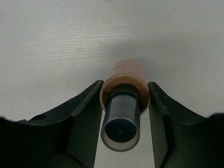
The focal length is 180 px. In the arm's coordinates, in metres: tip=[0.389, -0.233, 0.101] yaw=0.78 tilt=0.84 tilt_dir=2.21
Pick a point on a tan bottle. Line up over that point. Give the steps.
Tan bottle: at (125, 72)
Where the gripper would land: (126, 85)
Error right in the image ~ -0.004 m
Error up in the image ~ 0.013 m
Image right, in the arm's axes = (cos(yaw), sin(yaw)) = (cos(0.78), sin(0.78)) = (0.711, 0.703)
Image up, in the arm's axes = (-sin(yaw), cos(yaw)) = (-0.703, 0.711)
Move = error right * image right + error up * image up = -0.004 * (0.711, 0.703) + 0.013 * (-0.703, 0.711) = (-0.012, 0.006) m
New position = tip + move = (0.389, -0.233) + (-0.012, 0.006) = (0.377, -0.227) m
Length of the move = sqrt((-0.012)**2 + 0.006**2) = 0.013 m
Already lined up (within 0.02 m)? 0.013 < 0.02, so yes
